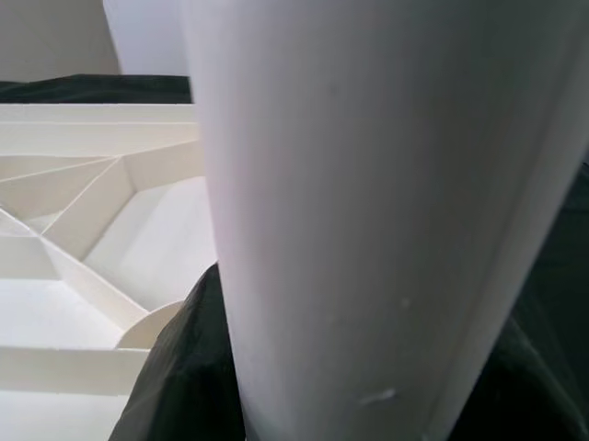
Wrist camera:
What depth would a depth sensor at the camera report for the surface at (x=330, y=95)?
Roughly 4.0 centimeters

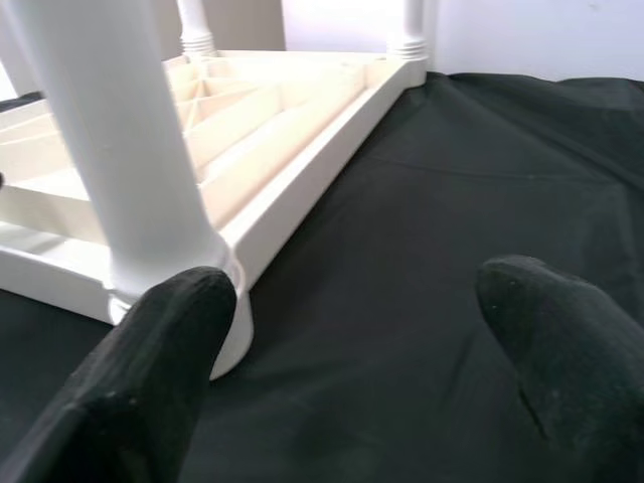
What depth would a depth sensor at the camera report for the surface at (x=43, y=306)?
Roughly 19.2 centimeters

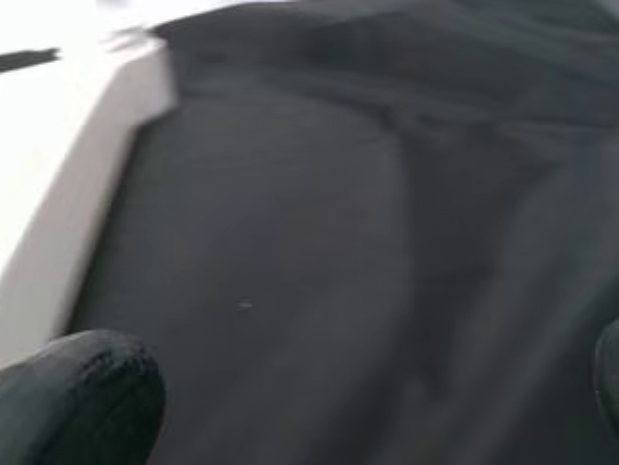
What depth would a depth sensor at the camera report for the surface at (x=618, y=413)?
Roughly 9.6 centimeters

